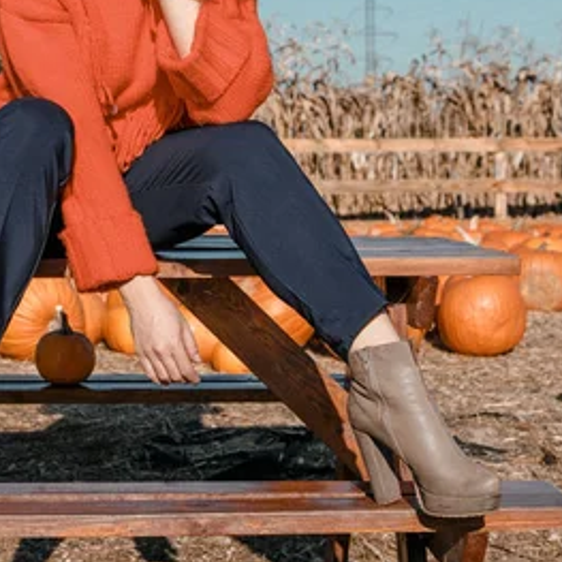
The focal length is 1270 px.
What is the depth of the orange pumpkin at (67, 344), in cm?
396.5
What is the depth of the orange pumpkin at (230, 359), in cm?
584.8
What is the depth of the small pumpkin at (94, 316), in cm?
652.3
